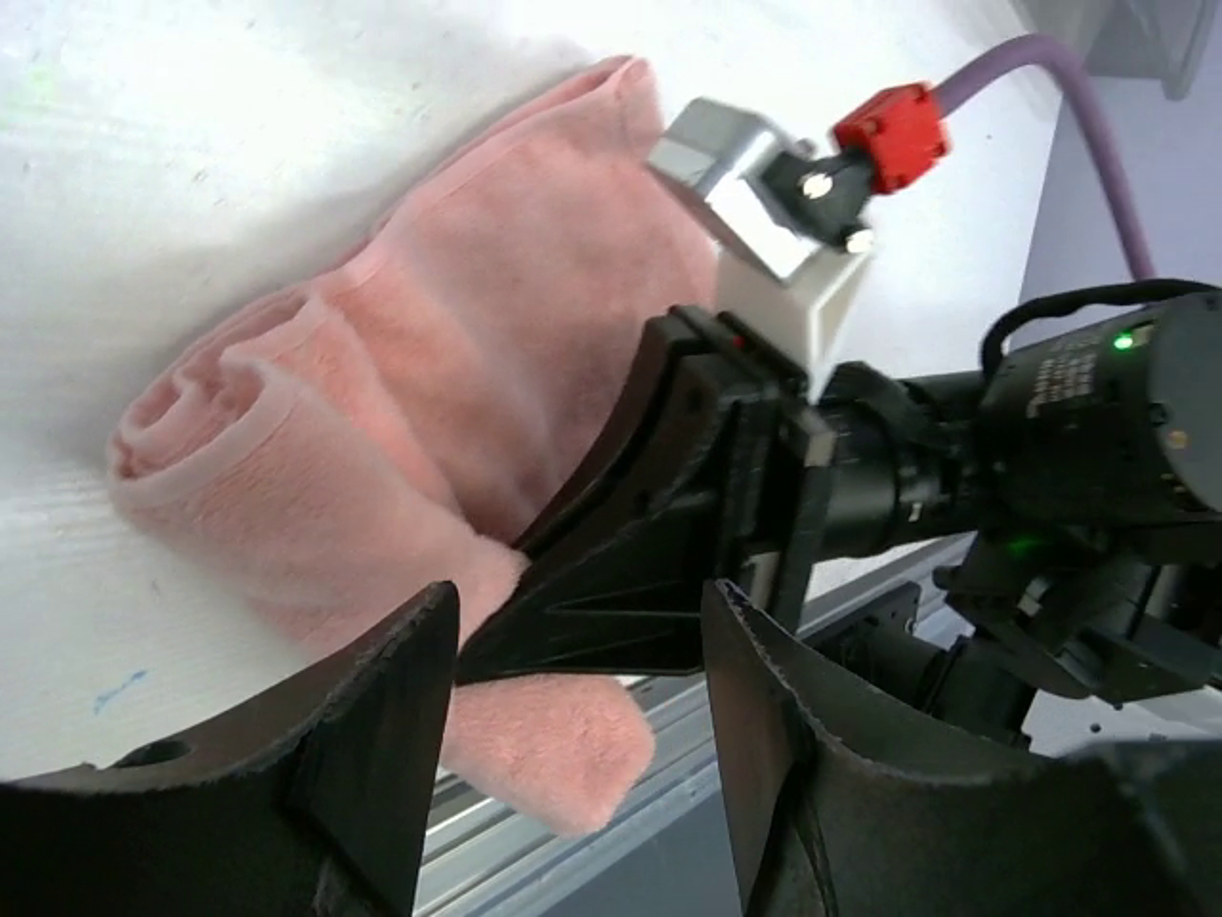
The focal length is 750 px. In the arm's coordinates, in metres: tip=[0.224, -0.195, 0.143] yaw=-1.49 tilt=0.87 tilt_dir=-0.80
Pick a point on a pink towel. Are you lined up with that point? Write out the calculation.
Pink towel: pixel (354, 444)
Where the gripper would land if it went straight down: (417, 496)
Offset right in the image ≈ -0.015 m
Offset up in the image ≈ 0.017 m
Image right, in the arm's axes = (cos(yaw), sin(yaw)) = (cos(-1.49), sin(-1.49)) = (0.081, -0.997)
Image up, in the arm's axes = (-sin(yaw), cos(yaw)) = (0.997, 0.081)
Move = offset right × image right + offset up × image up = -0.015 × (0.081, -0.997) + 0.017 × (0.997, 0.081) = (0.016, 0.016) m
Goal = tip + move = (0.224, -0.195) + (0.016, 0.016) = (0.240, -0.179) m
Length of the move = √(0.016² + 0.016²) = 0.023 m
Lined up (within 0.02 m)? 0.023 ≥ 0.02, so no
